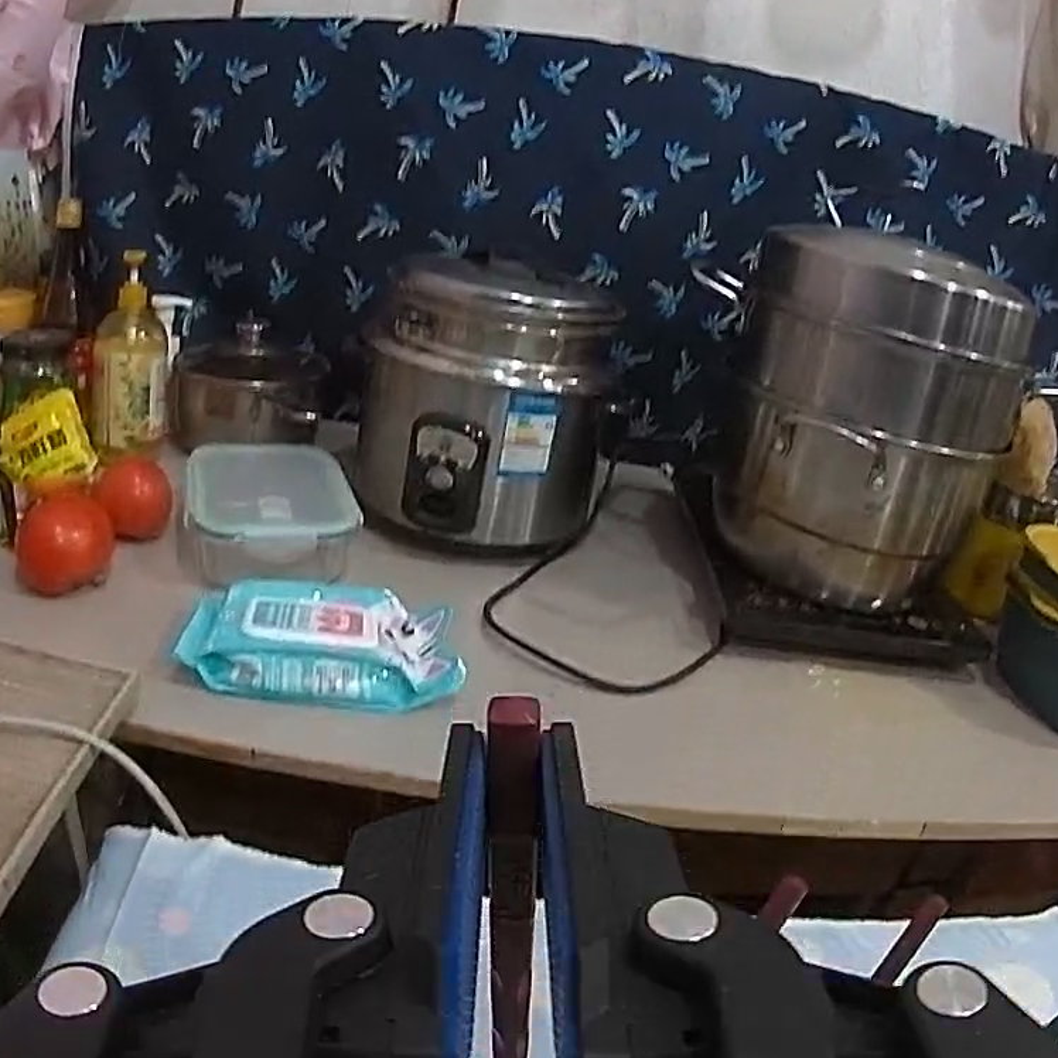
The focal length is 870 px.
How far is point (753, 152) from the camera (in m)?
0.919
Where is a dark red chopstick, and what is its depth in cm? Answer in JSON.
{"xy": [512, 874], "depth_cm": 12.0}
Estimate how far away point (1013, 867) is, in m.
0.749
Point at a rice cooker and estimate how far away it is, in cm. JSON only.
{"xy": [497, 422], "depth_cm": 75.8}
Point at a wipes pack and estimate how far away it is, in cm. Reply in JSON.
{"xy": [318, 644], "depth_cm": 57.9}
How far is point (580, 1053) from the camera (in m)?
0.064
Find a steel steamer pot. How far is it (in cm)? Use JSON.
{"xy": [876, 439], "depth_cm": 66.5}
